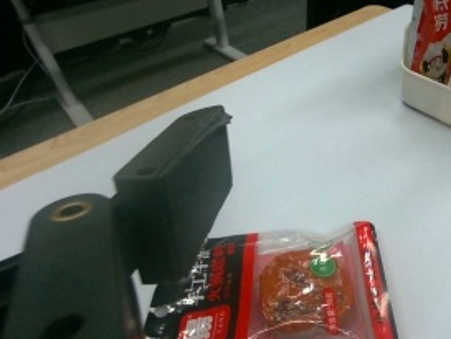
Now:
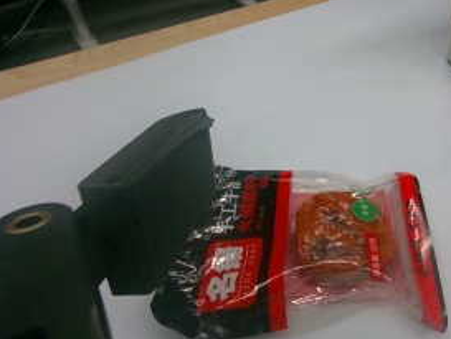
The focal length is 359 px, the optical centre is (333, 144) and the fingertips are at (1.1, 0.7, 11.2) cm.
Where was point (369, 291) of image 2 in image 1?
out of view
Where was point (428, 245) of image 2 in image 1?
[384, 292]
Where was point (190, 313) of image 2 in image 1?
out of view
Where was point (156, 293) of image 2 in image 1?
out of view
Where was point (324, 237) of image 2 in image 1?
[285, 297]
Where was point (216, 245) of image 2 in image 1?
[187, 317]
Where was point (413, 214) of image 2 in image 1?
[370, 262]
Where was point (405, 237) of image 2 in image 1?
[363, 286]
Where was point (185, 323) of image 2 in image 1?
out of view
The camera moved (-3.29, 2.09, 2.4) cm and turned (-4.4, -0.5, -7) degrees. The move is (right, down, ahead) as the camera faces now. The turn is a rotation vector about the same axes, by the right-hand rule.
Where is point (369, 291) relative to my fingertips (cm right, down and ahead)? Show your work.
In image 1: out of view, so can't triangulate
Depth by eye ≈ 19.5 cm
Right of the camera = (x − centre x) × depth ÷ focal length = (369 − 333) × 19.5 ÷ 359 = 2.0 cm
Down from the camera = (y − centre y) × depth ÷ focal length = (291 − 144) × 19.5 ÷ 359 = 8.0 cm
From the fingertips = (right, down, depth) − fingertips = (2.0, 8.0, 19.5) − (1.1, 0.7, 11.2) = (0.9, 7.3, 8.3) cm
Between the fingers? no
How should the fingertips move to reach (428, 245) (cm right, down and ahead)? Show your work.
In image 1: (384, 292)
Lens distortion: small
Corrected for the turn = (384, 292) rotated by (4.4, 0.5, 7) degrees = (369, 266)
Parallax in x = 369 − 428 = -59 px
Pixels from centre = 369 − 333 = 36 px
Depth = (focal length × move right − pixels from centre × move ahead) ÷ parallax = (359 × (-3.29) − 36 × 2.4) ÷ (-59) = (-1181.11 − 86.4) ÷ (-59) = -1267.51 ÷ (-59) = 21.5 cm
Right of the camera = (x − centre x) × depth ÷ focal length = (428 − 333) × 21.5 ÷ 359 = 5.7 cm
Down from the camera = (y − centre y) × depth ÷ focal length = (245 − 144) × 21.5 ÷ 359 = 6.0 cm
From the fingertips = (right, down, depth) − fingertips = (5.7, 6.0, 21.5) − (1.1, 0.7, 11.2) = (4.6, 5.3, 10.3) cm
Between the fingers? no
